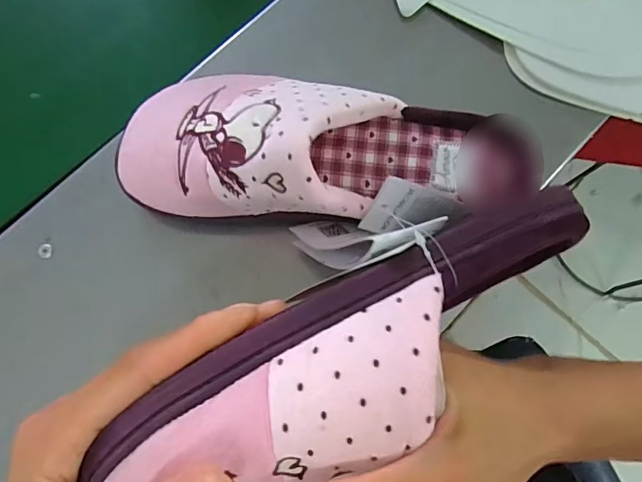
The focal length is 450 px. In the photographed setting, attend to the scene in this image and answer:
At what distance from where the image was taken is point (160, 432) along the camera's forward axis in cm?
16.8

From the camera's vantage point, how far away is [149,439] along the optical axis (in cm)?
16.8

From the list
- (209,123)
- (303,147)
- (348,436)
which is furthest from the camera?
(209,123)

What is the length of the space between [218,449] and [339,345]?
2.29 inches

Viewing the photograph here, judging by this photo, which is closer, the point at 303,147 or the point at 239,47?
the point at 303,147

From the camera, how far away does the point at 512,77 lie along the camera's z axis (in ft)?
1.043

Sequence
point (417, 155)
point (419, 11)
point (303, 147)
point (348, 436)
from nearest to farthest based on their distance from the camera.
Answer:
point (348, 436), point (303, 147), point (417, 155), point (419, 11)

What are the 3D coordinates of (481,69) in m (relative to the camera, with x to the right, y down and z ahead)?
(0.117, -0.125, 0.328)

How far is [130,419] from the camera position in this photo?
6.72 inches

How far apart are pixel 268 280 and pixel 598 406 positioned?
0.185 meters

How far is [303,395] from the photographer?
0.552 ft

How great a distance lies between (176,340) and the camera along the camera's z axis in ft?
0.597

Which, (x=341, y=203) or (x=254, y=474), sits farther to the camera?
(x=341, y=203)

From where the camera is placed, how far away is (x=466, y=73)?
0.332 metres

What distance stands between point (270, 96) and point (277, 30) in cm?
11.7

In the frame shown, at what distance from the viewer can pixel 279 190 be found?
23.0cm

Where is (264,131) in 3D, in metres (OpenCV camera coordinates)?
(-0.029, -0.056, 0.231)

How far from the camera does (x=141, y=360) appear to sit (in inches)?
7.00

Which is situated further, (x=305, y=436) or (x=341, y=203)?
(x=341, y=203)

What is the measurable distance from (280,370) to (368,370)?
0.034 meters

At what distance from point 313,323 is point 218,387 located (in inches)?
1.76

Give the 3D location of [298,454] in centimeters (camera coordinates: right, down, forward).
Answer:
(-0.8, 7.9, 16.7)

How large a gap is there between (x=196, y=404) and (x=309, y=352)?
47 mm
